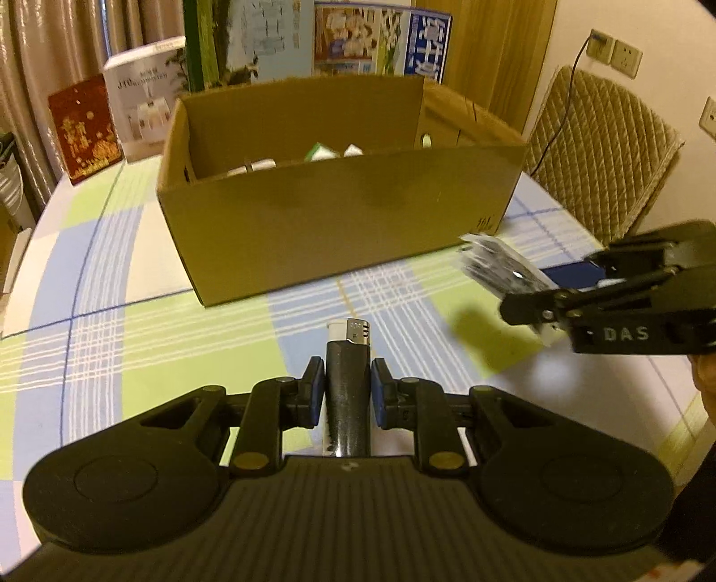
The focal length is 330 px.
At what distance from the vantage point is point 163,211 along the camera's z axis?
20.1 centimetres

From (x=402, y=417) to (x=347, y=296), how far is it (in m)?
0.215

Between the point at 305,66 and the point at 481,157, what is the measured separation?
37.2cm

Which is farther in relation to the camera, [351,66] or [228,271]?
[351,66]

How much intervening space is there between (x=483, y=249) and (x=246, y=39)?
46.9 cm

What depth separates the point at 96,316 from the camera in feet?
0.882

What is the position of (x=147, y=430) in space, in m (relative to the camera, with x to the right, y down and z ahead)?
(-0.048, 0.034, 0.063)

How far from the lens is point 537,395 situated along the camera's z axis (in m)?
0.247

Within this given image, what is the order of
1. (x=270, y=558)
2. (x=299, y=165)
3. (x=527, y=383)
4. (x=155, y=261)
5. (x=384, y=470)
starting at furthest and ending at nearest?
(x=155, y=261)
(x=527, y=383)
(x=299, y=165)
(x=384, y=470)
(x=270, y=558)

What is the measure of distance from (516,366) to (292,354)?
19.7cm

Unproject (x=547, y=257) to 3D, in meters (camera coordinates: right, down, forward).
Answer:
(0.249, -0.033, 0.365)

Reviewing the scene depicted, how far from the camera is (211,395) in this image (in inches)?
3.52

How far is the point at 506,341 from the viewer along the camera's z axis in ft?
0.933

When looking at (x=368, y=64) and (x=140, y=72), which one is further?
(x=368, y=64)

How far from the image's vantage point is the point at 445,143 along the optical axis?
41.4 cm

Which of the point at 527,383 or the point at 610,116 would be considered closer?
the point at 527,383

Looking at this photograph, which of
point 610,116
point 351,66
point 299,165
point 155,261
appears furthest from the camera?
point 610,116

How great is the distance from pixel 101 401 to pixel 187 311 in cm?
12.1

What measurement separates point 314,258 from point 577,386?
278 mm

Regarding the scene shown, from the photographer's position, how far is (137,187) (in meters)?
0.412

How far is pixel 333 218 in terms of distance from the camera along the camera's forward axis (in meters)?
0.264

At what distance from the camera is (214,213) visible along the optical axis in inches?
8.60

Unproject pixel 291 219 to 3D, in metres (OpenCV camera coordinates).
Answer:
(-0.045, -0.049, 0.249)
